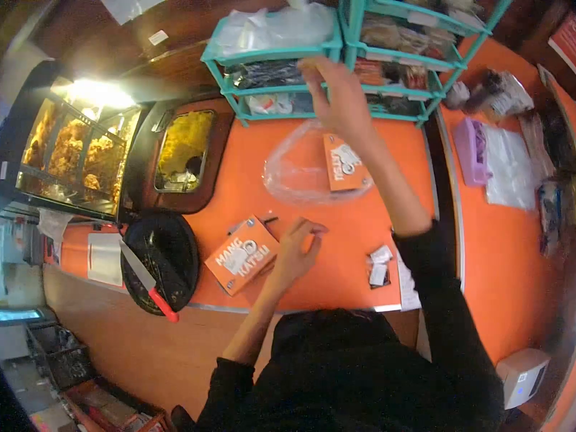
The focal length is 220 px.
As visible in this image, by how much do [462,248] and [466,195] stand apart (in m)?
0.155

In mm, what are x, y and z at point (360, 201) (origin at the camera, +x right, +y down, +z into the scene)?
(201, -40, 592)

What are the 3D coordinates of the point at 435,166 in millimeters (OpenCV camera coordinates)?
(834, -292, 1040)

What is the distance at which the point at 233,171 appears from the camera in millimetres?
689

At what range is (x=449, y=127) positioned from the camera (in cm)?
50.7

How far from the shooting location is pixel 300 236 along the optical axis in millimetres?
410

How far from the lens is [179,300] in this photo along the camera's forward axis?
57.3 centimetres

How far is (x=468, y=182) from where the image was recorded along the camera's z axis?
47.1 cm

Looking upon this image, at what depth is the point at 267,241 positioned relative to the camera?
0.502m

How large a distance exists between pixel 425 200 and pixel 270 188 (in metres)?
0.480

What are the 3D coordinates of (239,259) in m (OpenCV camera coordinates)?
(-0.115, 0.102, 0.505)

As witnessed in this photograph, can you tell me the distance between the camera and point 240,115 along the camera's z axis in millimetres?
628

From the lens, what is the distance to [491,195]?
46.3 cm

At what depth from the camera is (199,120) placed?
67.0 centimetres
